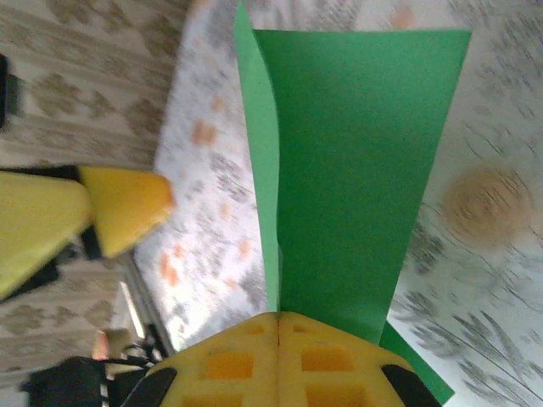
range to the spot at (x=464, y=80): 6.8in
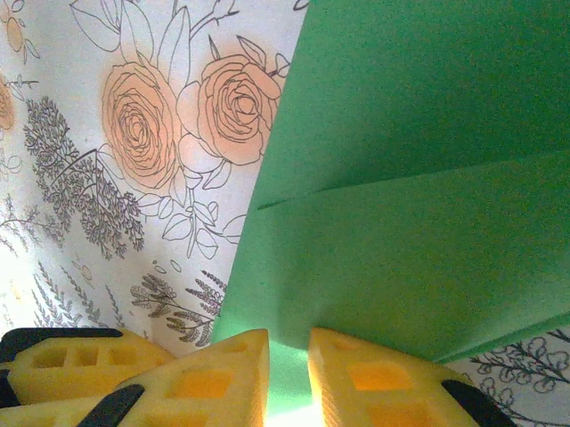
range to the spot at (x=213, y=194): 3.9in
